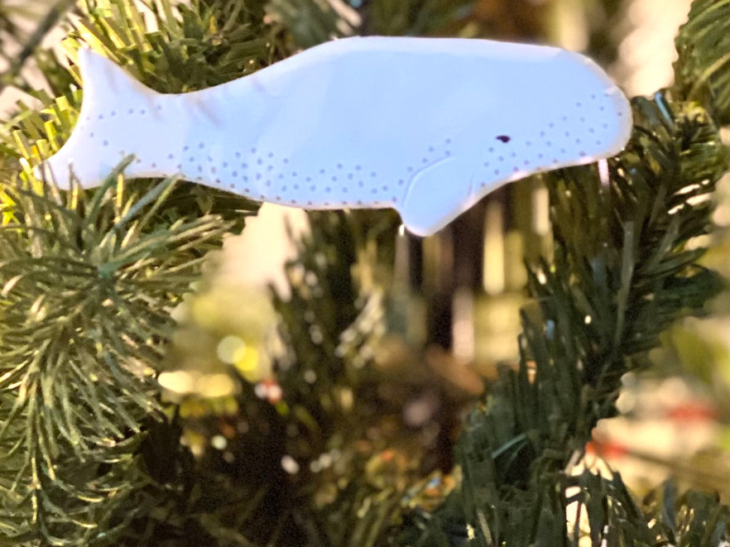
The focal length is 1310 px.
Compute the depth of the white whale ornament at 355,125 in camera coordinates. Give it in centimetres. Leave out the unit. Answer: 22.1
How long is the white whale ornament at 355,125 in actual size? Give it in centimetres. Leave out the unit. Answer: 10.0
